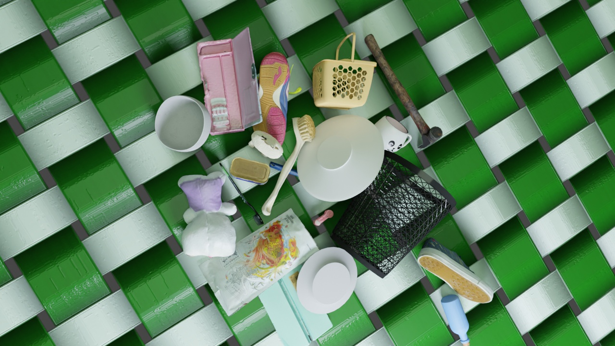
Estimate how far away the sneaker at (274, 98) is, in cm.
110.2
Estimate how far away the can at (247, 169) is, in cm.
108.6
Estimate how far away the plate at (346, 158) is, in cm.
106.3
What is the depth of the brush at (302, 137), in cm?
108.9
